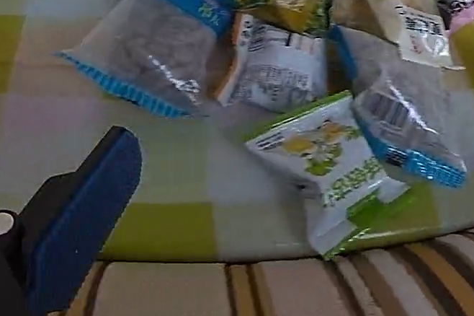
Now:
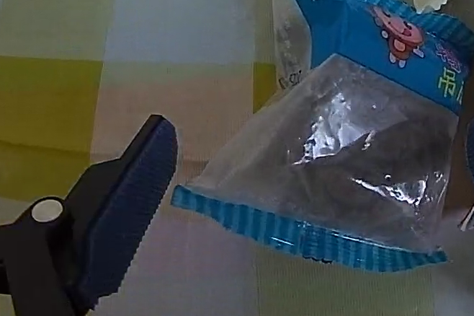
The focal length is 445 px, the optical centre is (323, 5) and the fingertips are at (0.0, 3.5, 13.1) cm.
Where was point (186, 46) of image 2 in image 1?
[74, 8]
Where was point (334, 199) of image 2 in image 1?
[138, 63]
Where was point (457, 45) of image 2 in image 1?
out of view
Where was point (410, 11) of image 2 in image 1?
out of view
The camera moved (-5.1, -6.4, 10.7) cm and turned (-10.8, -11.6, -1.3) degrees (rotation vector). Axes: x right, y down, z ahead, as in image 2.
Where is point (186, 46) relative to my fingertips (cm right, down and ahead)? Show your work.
Match in image 1: (74, 8)
Lens distortion: significant, but it mostly cancels in the depth
Corrected for the turn = (74, 8) rotated by (10.8, 11.6, 1.3) degrees = (180, -78)
Shift in y = -78 - 46 = -124 px
Pixels from centre = -78 - 5 = -83 px
Depth = (focal length · move down - pixels from centre · move ahead) / shift = (445 · (-6.4) - (-83) · 10.7) / (-124) = (-2848 - (-888.1)) / (-124) = -1959.9 / (-124) = 15.8 cm
Right of the camera ≈ -5.1 cm
Down from the camera ≈ 1.5 cm
From the fingertips = (right, down, depth) - fingertips = (-5.1, 1.5, 15.8) - (0.0, 3.5, 13.1) = (-5.1, -2.0, 2.7) cm
Between the fingers? no
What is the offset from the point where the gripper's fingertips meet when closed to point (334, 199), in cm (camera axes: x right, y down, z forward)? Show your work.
Match in image 1: (138, 63)
Lens distortion: significant, but it mostly cancels in the depth
Corrected for the turn = (138, 63) rotated by (10.8, 11.6, 1.3) degrees = (237, -25)
Shift in y = -25 - 199 = -224 px
Pixels from centre = -25 - 5 = -30 px
Depth = (focal length · move down - pixels from centre · move ahead) / shift = (445 · (-6.4) - (-30) · 10.7) / (-224) = (-2848 - (-321)) / (-224) = -2527 / (-224) = 11.3 cm
Right of the camera ≈ 0.3 cm
Down from the camera ≈ 5.3 cm
From the fingertips = (right, down, depth) - fingertips = (0.3, 5.3, 11.3) - (0.0, 3.5, 13.1) = (0.3, 1.8, -1.8) cm
Between the fingers? maybe
